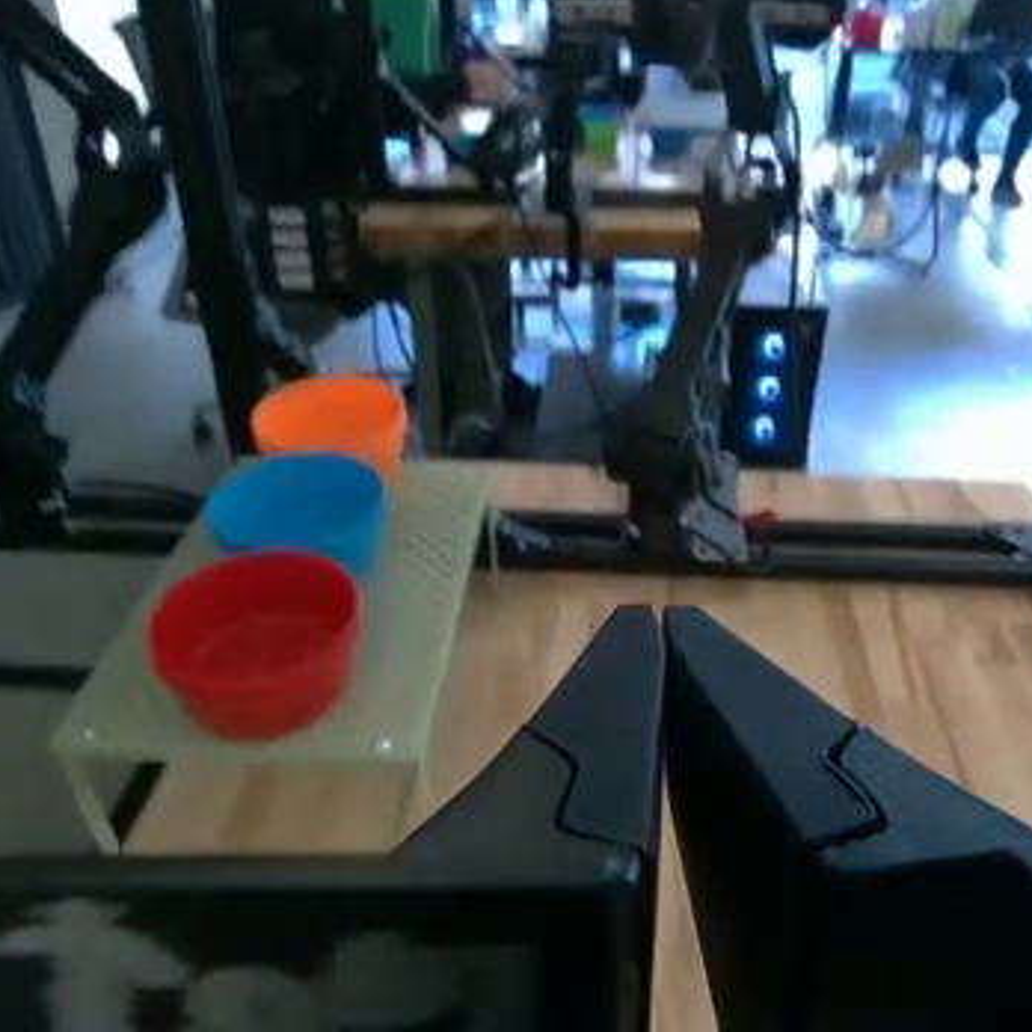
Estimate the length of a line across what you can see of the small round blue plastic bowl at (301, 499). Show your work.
True span: about 12.1 cm
Edges: (214, 491), (383, 522)
Apparent span = sqrt((383 - 214)^2 + (522 - 491)^2) = 172 px
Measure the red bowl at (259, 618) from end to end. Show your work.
True span: about 12.1 cm
Edges: (149, 645), (354, 645)
Apparent span = 354 - 149 = 205 px
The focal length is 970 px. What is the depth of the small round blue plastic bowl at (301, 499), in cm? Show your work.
Distance from the camera = focal length * true span / apparent span = 970 * 12.1 / 172 = 68.2 cm
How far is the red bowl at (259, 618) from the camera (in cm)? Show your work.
Distance from the camera = focal length * true span / apparent span = 970 * 12.1 / 205 = 57.3 cm
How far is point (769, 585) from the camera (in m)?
0.894
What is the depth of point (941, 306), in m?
3.707
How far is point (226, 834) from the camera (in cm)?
66.0
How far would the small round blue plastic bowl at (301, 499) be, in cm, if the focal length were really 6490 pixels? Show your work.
Distance from the camera = focal length * true span / apparent span = 6490 * 12.1 / 172 = 456.6 cm
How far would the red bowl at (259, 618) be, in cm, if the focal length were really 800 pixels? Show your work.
Distance from the camera = focal length * true span / apparent span = 800 * 12.1 / 205 = 47.2 cm
